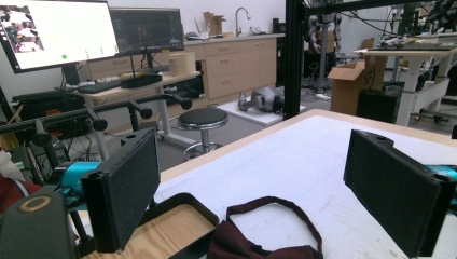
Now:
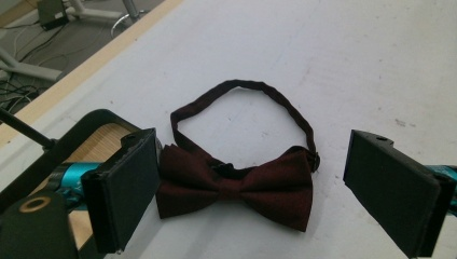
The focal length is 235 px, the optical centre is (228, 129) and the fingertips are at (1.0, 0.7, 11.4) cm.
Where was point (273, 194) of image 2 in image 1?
out of view
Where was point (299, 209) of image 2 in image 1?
out of view
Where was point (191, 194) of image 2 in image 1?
[230, 256]
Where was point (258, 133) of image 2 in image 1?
[283, 235]
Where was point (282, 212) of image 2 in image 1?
out of view
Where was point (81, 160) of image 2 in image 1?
[164, 221]
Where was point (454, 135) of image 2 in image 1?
out of view
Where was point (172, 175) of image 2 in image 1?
[222, 241]
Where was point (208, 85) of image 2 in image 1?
[255, 196]
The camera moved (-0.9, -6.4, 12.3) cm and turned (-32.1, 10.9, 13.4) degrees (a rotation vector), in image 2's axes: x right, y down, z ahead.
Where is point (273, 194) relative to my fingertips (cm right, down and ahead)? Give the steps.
Same point in image 1: out of view, so can't triangulate
Depth ≈ 17.0 cm
Right of the camera = (x - centre x) × depth / focal length = (273 - 228) × 17.0 / 235 = 3.3 cm
Down from the camera = (y - centre y) × depth / focal length = (194 - 129) × 17.0 / 235 = 4.7 cm
From the fingertips = (right, down, depth) - fingertips = (3.3, 4.7, 17.0) - (1.0, 0.7, 11.4) = (2.3, 4.0, 5.6) cm
Would the fingertips close on that exact spot? no
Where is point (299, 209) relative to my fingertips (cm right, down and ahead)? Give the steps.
Same point in image 1: out of view, so can't triangulate
Depth ≈ 16.8 cm
Right of the camera = (x - centre x) × depth / focal length = (299 - 228) × 16.8 / 235 = 5.1 cm
Down from the camera = (y - centre y) × depth / focal length = (209 - 129) × 16.8 / 235 = 5.7 cm
From the fingertips = (right, down, depth) - fingertips = (5.1, 5.7, 16.8) - (1.0, 0.7, 11.4) = (4.1, 5.0, 5.4) cm
Would the fingertips close on that exact spot? no
